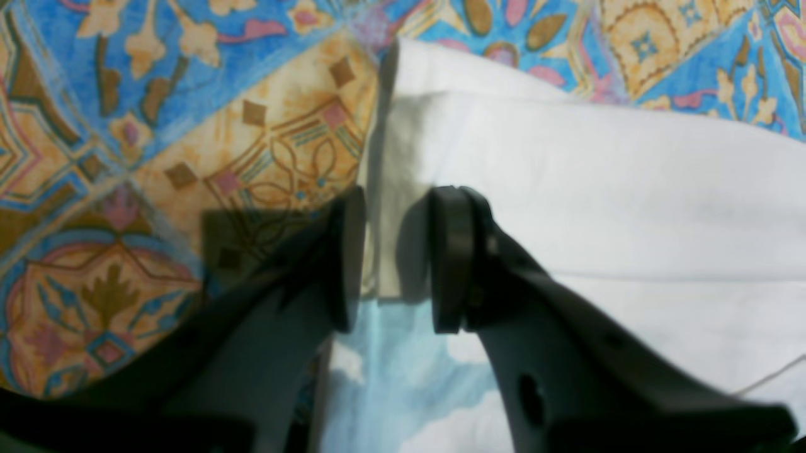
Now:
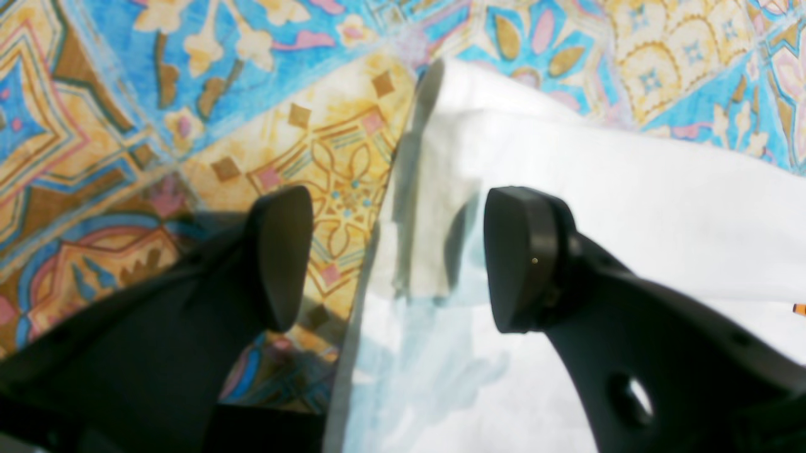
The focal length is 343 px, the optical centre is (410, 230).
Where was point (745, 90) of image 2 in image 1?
[749, 52]
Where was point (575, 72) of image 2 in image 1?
[557, 43]
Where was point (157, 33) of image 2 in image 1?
[98, 37]
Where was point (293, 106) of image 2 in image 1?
[246, 103]
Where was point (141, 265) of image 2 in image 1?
[101, 282]
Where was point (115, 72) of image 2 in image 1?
[60, 83]
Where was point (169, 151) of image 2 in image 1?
[118, 160]
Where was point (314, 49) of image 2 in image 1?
[264, 39]
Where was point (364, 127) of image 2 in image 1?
[326, 120]
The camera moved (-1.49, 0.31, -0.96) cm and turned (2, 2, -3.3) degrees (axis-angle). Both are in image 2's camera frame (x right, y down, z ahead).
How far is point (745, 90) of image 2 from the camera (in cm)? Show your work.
Same point in image 1: (749, 52)
Lens distortion: too large to triangulate
Depth: about 17.0 cm
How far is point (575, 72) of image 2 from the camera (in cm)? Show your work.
Same point in image 1: (557, 43)
Lens distortion: small
Corrected for the turn = (557, 43) rotated by (-2, -2, 3.3) degrees = (550, 69)
Shift in x = 550 - 575 = -25 px
Pixels from centre = 550 - 410 = 140 px
Depth = (focal length * move right - pixels from centre * move ahead) / shift = (343 * (-1.49) - 140 * (-0.96)) / (-25) = (-511.07 - (-134.4)) / (-25) = -376.67 / (-25) = 15.1 cm
